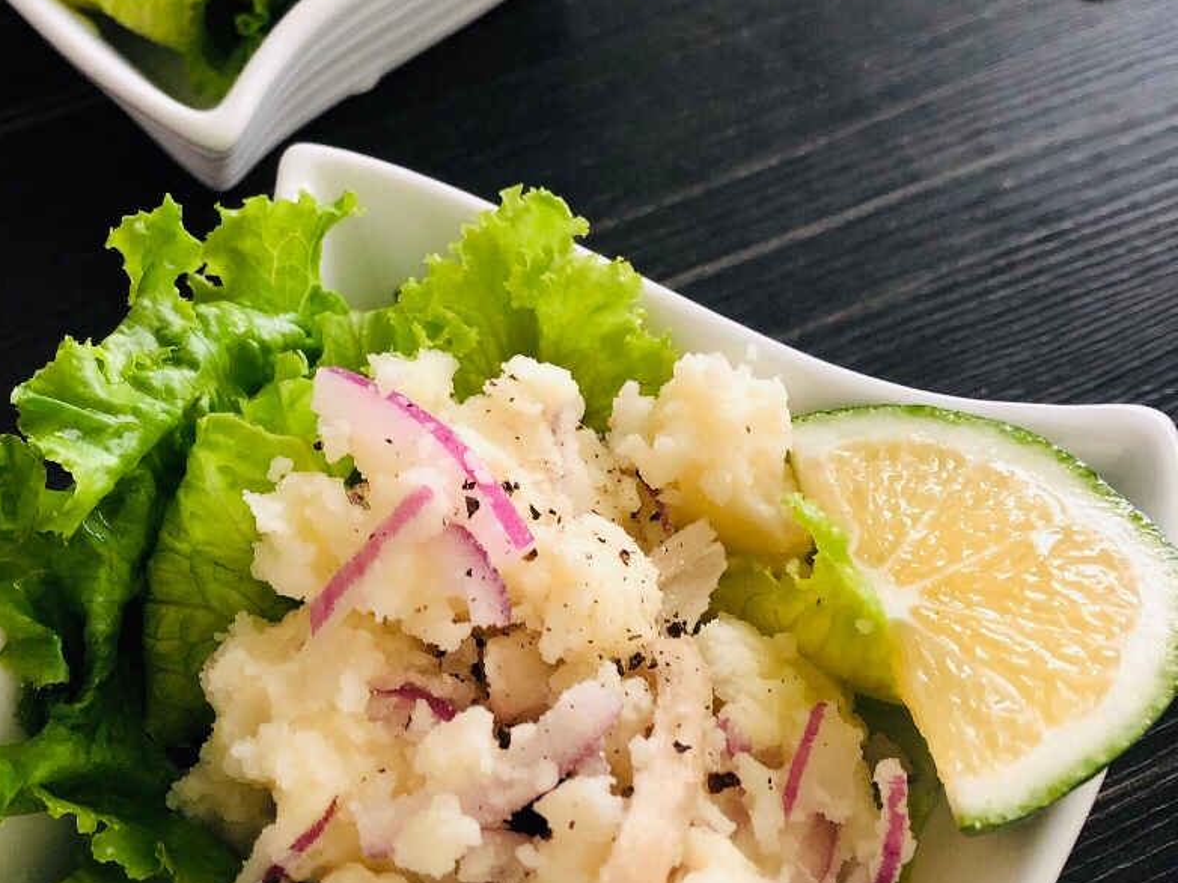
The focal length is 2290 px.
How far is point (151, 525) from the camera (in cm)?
27.6
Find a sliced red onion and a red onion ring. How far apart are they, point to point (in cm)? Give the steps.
Sliced red onion: at (415, 449), depth ~ 26.4 cm
Red onion ring: at (366, 558), depth ~ 25.9 cm
Difference across the image ~ 1.3 cm
Depth difference = 26.4 - 25.9 = 0.5 cm
Distance = sqrt(difference across the image**2 + depth difference**2) = sqrt(1.3**2 + 0.5**2) = 1.4 cm
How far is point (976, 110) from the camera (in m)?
0.405
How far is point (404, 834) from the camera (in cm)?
24.9
